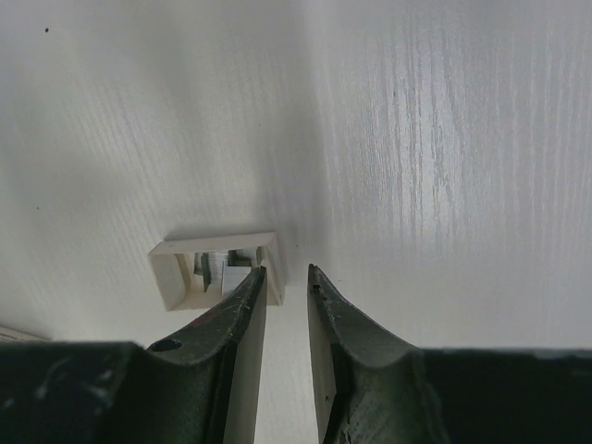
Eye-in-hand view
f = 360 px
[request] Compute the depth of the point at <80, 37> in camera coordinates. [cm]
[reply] Looks like 13.4 cm.
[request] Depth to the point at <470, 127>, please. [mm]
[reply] It's about 136 mm away.
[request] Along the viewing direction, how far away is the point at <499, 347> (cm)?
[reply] About 17.2 cm from the camera.
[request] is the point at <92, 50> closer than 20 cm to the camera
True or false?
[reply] true
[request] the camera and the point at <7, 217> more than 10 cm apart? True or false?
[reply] true
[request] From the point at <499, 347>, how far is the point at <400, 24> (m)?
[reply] Looks like 0.150 m.
